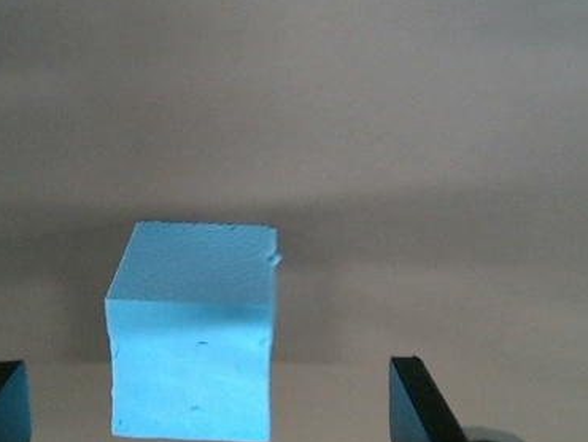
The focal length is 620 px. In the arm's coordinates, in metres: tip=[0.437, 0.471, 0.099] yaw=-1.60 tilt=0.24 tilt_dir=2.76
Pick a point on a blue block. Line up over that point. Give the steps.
Blue block: pixel (191, 294)
Going straight down, the gripper lands at: (242, 209)
Gap right in the image: about -0.013 m
Gap up in the image: about -0.007 m
Image right, in the arm's axes = (cos(yaw), sin(yaw)) = (cos(-1.60), sin(-1.60)) = (-0.029, -1.000)
Image up, in the arm's axes = (-sin(yaw), cos(yaw)) = (1.000, -0.029)
Move = gap right * image right + gap up * image up = -0.013 * (-0.029, -1.000) + (-0.007) * (1.000, -0.029) = (-0.007, 0.013) m
Target = tip + move = (0.437, 0.471) + (-0.007, 0.013) = (0.430, 0.484) m
Length of the move = sqrt((-0.007)^2 + 0.013^2) = 0.015 m
Lined up before the move (within 0.02 m)? 0.015 < 0.02, so yes
